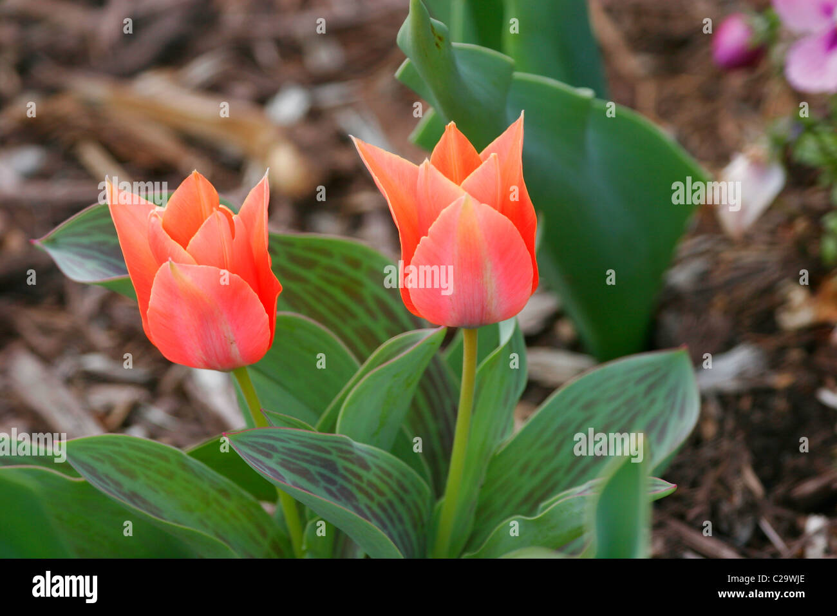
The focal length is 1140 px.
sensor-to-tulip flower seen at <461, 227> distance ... 33.7 centimeters
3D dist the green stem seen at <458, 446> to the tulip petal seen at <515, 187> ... 9.7 centimeters
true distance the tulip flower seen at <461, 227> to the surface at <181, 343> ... 9.4 centimeters
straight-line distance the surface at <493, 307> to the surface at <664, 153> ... 18.6 centimeters
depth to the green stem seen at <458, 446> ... 39.4 centimeters
